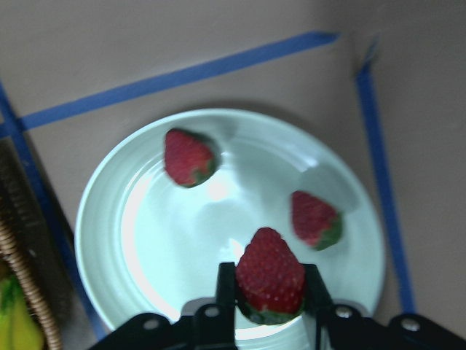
Question: Grasp planning: width of the red strawberry at pixel column 271, row 278?
[A] 1.7 cm [B] 2.8 cm
Answer: B

Question: What distance separates the red strawberry at pixel column 271, row 278 from the camera?
[A] 13.6 cm [B] 28.0 cm
Answer: A

Question: Let me know the depth of the pale green plate at pixel column 167, row 248.
[A] 7.8 cm [B] 13.8 cm [C] 24.5 cm [D] 4.4 cm
Answer: C

